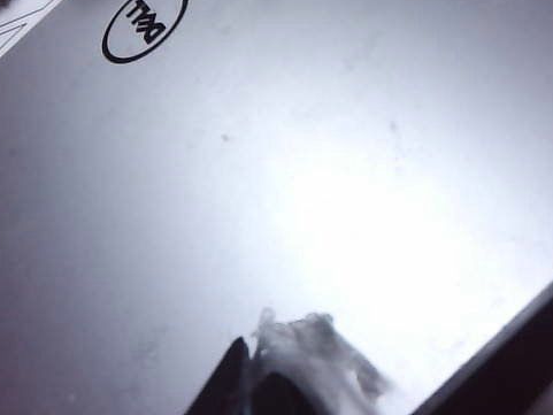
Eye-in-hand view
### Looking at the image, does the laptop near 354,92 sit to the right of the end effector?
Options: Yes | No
Yes

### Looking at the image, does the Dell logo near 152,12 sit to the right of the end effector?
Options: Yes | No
No

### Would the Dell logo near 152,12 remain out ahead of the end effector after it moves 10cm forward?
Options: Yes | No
Yes

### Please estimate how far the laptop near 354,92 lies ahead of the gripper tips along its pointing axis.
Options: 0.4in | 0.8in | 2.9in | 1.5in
2.9in

